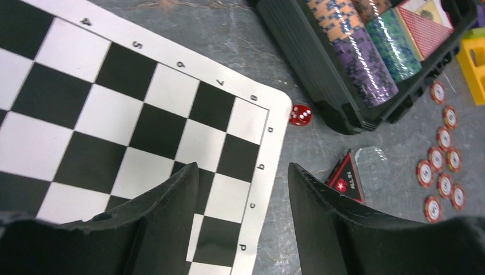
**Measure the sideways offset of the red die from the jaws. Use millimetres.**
Right by 57 millimetres

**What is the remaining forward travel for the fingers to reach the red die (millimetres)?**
93 millimetres

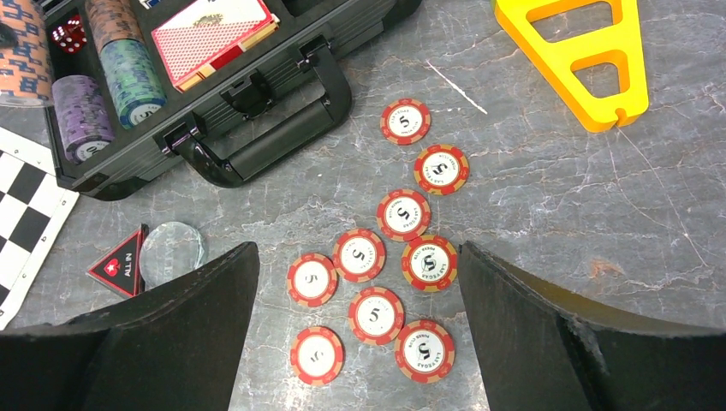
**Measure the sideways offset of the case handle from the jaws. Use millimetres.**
Left by 105 millimetres

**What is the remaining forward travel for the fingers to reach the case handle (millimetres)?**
126 millimetres

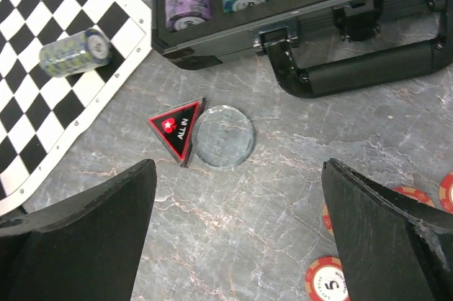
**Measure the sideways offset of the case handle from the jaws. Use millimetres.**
Right by 125 millimetres

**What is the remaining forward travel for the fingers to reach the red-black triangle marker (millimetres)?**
115 millimetres

